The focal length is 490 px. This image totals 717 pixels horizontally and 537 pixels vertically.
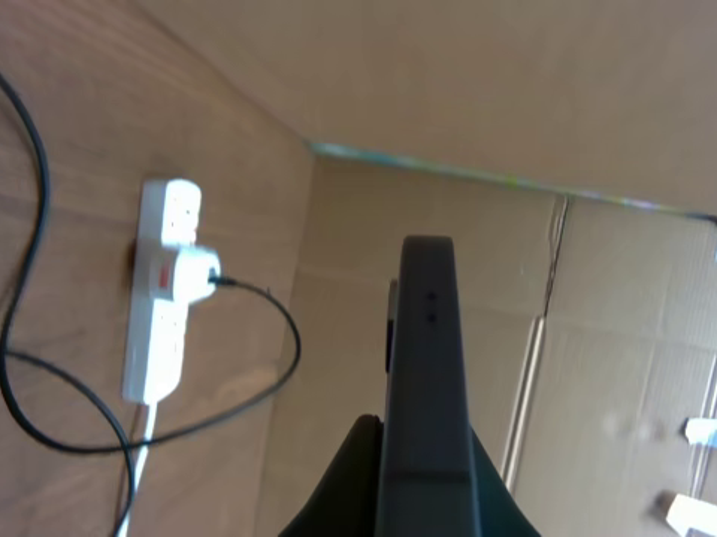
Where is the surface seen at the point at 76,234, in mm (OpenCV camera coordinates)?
(-208, -25, 376)

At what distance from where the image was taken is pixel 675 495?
0.76 metres

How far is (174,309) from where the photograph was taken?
0.48 meters

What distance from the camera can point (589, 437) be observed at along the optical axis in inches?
31.00

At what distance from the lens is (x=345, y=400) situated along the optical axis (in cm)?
87.4

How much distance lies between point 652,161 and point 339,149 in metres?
0.49

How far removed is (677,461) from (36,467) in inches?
34.35

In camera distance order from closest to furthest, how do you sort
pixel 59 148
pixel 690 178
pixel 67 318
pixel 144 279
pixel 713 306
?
1. pixel 59 148
2. pixel 67 318
3. pixel 144 279
4. pixel 690 178
5. pixel 713 306

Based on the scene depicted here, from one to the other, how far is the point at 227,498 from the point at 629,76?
2.503ft

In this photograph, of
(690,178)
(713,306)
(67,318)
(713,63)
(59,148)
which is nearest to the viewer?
(713,63)

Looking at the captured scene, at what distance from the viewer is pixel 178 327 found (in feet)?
1.61

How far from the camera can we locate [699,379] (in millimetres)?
748

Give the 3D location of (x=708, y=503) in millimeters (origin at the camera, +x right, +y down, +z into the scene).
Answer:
(577, 389, 747)

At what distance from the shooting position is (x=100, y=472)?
45.3 cm

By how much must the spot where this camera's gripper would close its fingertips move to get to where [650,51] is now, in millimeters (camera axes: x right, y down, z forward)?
(178, -172, 197)

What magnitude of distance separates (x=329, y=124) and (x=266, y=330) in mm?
339

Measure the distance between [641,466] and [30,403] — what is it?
0.85 metres

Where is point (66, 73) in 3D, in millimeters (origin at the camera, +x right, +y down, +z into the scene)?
(-196, -131, 342)

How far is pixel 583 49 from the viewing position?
0.31 m

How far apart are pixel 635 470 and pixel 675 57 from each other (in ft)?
2.37

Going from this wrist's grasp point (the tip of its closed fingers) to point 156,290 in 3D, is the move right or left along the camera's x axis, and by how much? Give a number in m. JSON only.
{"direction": "left", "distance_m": 0.178}

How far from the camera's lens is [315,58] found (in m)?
0.43

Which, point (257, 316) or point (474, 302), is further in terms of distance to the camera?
point (474, 302)

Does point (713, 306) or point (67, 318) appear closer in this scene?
point (67, 318)

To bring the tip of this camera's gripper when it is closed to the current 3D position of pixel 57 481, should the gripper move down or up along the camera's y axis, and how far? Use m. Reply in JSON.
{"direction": "down", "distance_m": 0.135}

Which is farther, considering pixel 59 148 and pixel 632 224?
pixel 632 224

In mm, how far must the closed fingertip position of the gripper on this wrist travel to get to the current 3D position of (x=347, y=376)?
794
